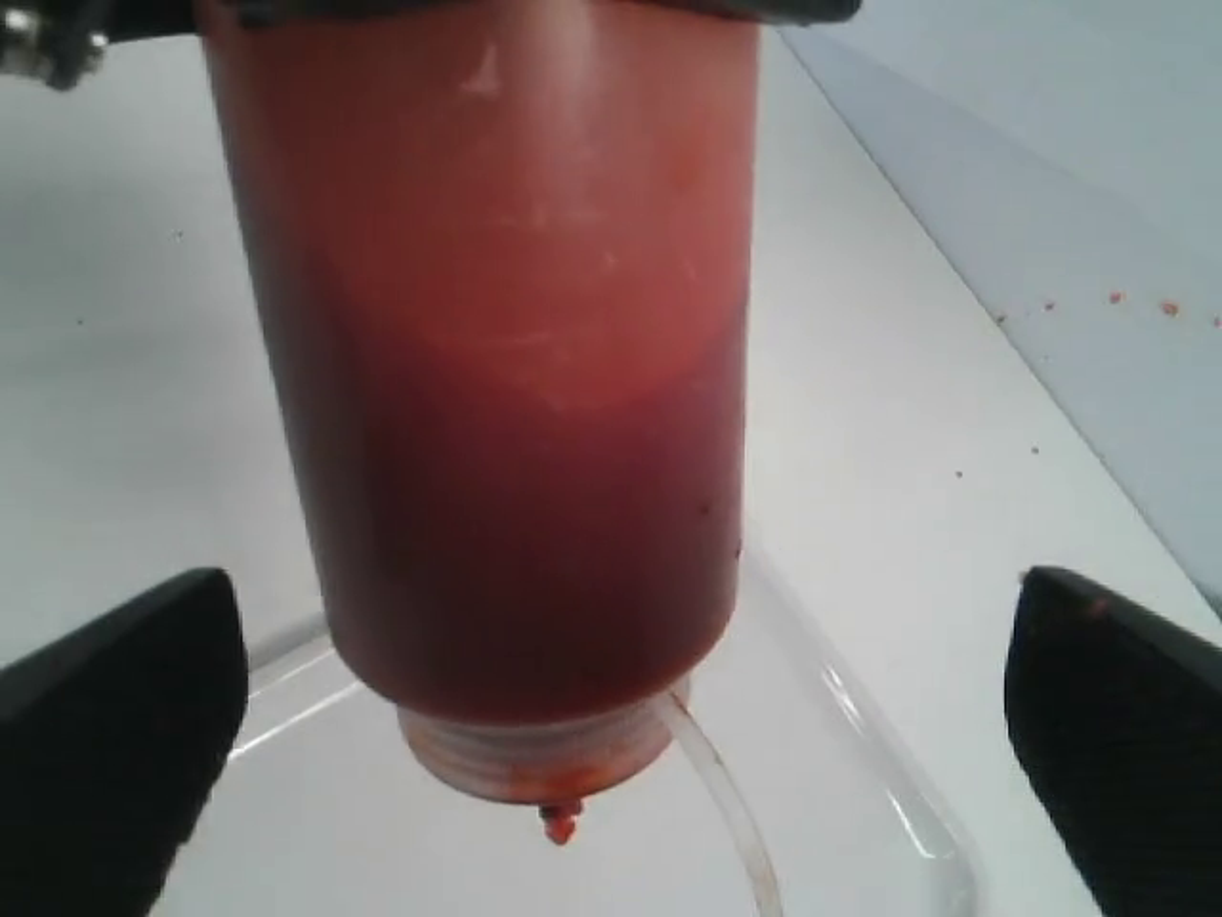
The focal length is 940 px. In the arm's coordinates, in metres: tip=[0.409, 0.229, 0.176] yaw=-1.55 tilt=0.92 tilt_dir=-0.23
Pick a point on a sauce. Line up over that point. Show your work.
Sauce: pixel (535, 572)
Where the gripper would land: (394, 848)
Error right in the picture ≈ -0.018 m (measured in the arm's xy plane; from this camera angle, the point appears right of the landing spot)
Error up in the picture ≈ 0.003 m
Picture right, in the arm's axes = (cos(yaw), sin(yaw)) = (cos(-1.55), sin(-1.55)) = (0.021, -1.000)
Picture up, in the arm's axes = (-sin(yaw), cos(yaw)) = (1.000, 0.021)
Move = error right · picture right + error up · picture up = -0.018 · (0.021, -1.000) + 0.003 · (1.000, 0.021) = (0.003, 0.018) m
New position = tip + move = (0.409, 0.229) + (0.003, 0.018) = (0.412, 0.247) m
Length of the move = √(0.003² + 0.018²) = 0.018 m
Lined up already (within 0.02 m)? 0.018 < 0.02, so yes
